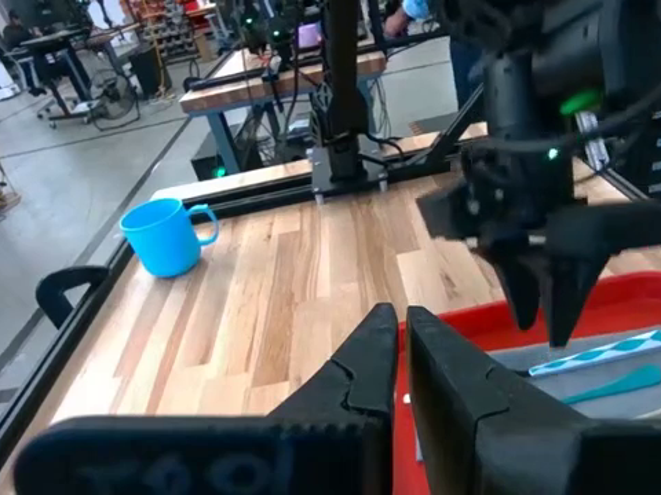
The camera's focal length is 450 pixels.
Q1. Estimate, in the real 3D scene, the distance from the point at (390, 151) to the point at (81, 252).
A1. 260.1 centimeters

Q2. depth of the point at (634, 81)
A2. 21.3 centimeters

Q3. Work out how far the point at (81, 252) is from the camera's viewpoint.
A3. 282.6 centimeters

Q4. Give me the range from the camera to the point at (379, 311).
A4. 9.8 centimeters

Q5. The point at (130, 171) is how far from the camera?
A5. 385.8 centimeters

